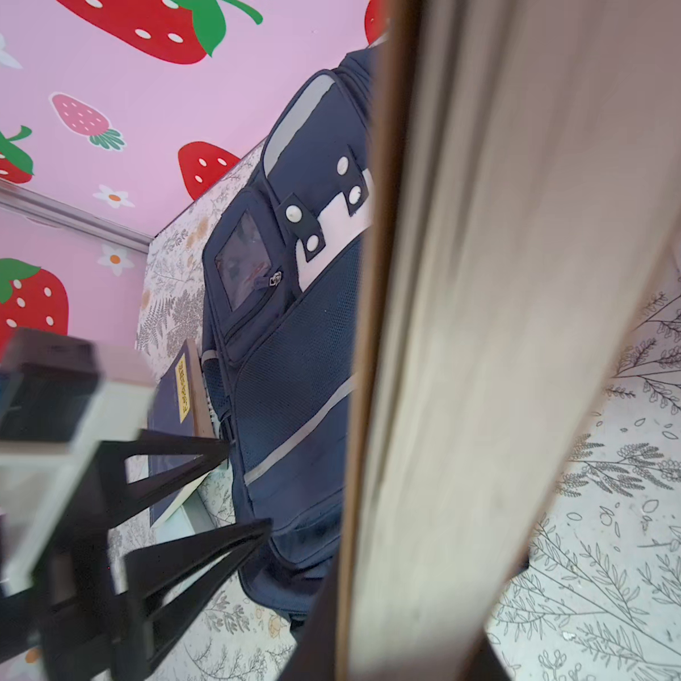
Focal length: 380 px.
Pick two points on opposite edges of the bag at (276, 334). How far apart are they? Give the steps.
Physical size ≈ 42.5 cm
Edge pixels: (251, 598), (301, 88)
Size in pixels = √((301 − 251)² + (598 − 88)²) = 512 px
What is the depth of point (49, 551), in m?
0.161
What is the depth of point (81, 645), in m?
0.152
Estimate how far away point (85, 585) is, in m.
0.164
